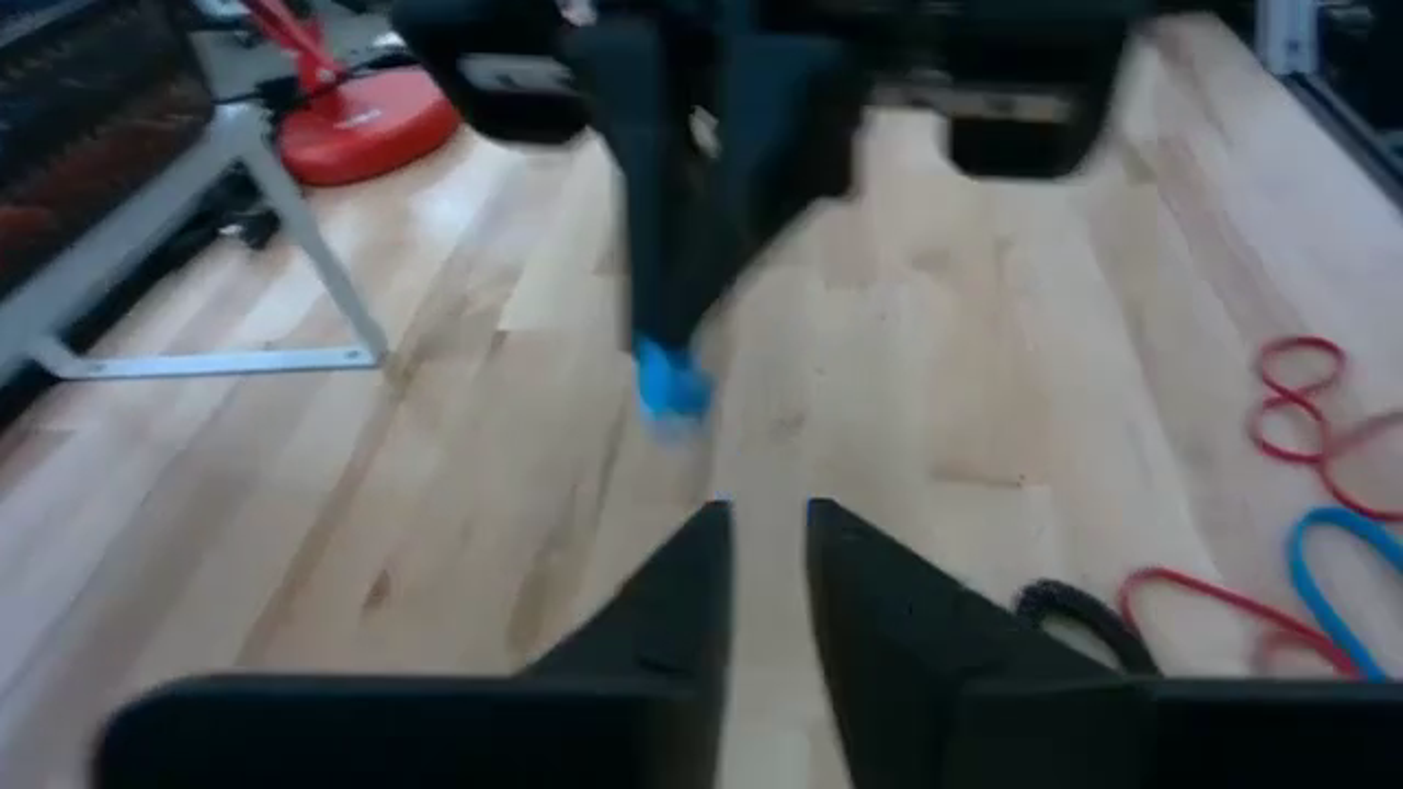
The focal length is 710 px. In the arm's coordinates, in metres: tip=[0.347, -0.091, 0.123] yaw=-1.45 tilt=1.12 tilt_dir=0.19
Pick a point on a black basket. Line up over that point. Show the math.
Black basket: pixel (104, 90)
Spot straight below the gripper: (809, 787)
Gap right in the image ≈ -0.203 m
Gap up in the image ≈ 0.166 m
Image right, in the arm's axes = (cos(yaw), sin(yaw)) = (cos(-1.45), sin(-1.45)) = (0.121, -0.993)
Image up, in the arm's axes = (-sin(yaw), cos(yaw)) = (0.993, 0.121)
Move = gap right × image right + gap up × image up = -0.203 × (0.121, -0.993) + 0.166 × (0.993, 0.121) = (0.140, 0.222) m
Goal = tip + move = (0.347, -0.091) + (0.140, 0.222) = (0.487, 0.131) m
Distance to move = √(0.140² + 0.222²) = 0.262 m
Lined up to begin with (within 0.02 m)? 0.262 ≥ 0.02, so no
